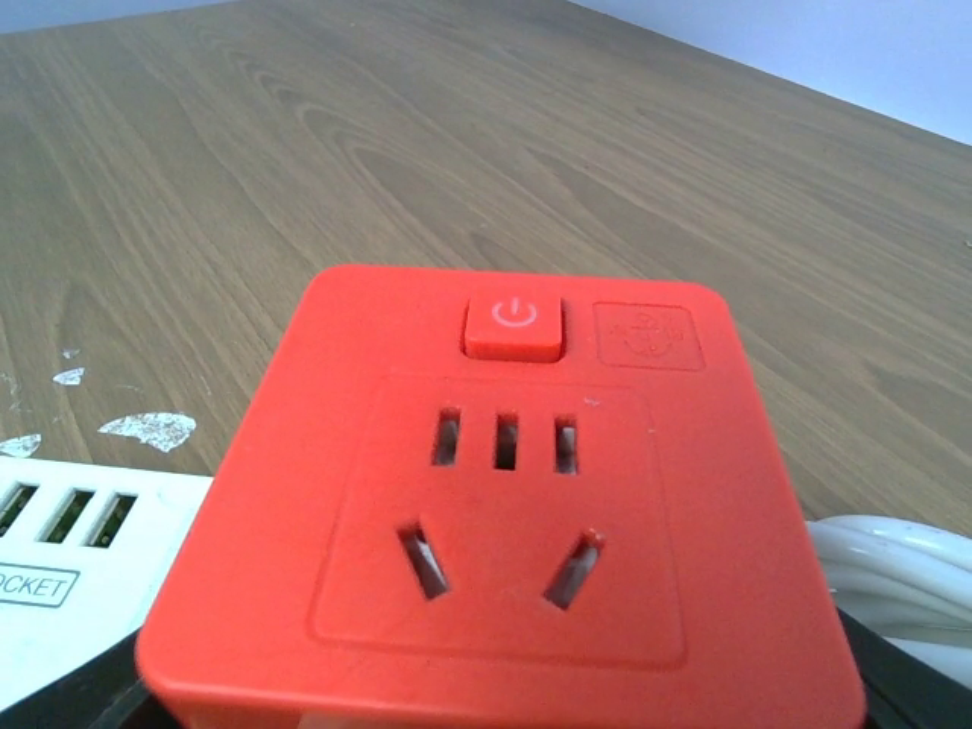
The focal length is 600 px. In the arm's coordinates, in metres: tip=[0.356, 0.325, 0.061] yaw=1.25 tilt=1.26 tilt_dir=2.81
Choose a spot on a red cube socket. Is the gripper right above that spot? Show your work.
Red cube socket: at (501, 504)
Spot straight below the gripper: (491, 571)
Offset right in the picture ≈ -0.001 m
Offset up in the picture ≈ -0.013 m, after correcting for the viewing angle (in raw pixels, the point is above the landing spot)
Picture right, in the arm's axes = (cos(yaw), sin(yaw)) = (cos(1.25), sin(1.25)) = (0.315, 0.949)
Picture up, in the arm's axes = (-sin(yaw), cos(yaw)) = (-0.949, 0.315)
Move = offset right * picture right + offset up * picture up = -0.001 * (0.315, 0.949) + (-0.013) * (-0.949, 0.315) = (0.012, -0.005) m
New position = tip + move = (0.356, 0.325) + (0.012, -0.005) = (0.368, 0.320) m
Length of the move = sqrt(0.012^2 + (-0.005)^2) = 0.013 m
Lined up (within 0.02 m)? 0.013 < 0.02, so yes
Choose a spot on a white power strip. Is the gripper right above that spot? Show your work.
White power strip: at (93, 535)
Spot straight below the gripper: (491, 571)
Offset right in the picture ≈ -0.079 m
Offset up in the picture ≈ 0.015 m
Picture right, in the arm's axes = (cos(yaw), sin(yaw)) = (cos(1.25), sin(1.25)) = (0.315, 0.949)
Picture up, in the arm's axes = (-sin(yaw), cos(yaw)) = (-0.949, 0.315)
Move = offset right * picture right + offset up * picture up = -0.079 * (0.315, 0.949) + 0.015 * (-0.949, 0.315) = (-0.039, -0.070) m
New position = tip + move = (0.356, 0.325) + (-0.039, -0.070) = (0.317, 0.255) m
Length of the move = sqrt((-0.039)^2 + (-0.070)^2) = 0.080 m
Lined up (within 0.02 m)? 0.080 >= 0.02, so no
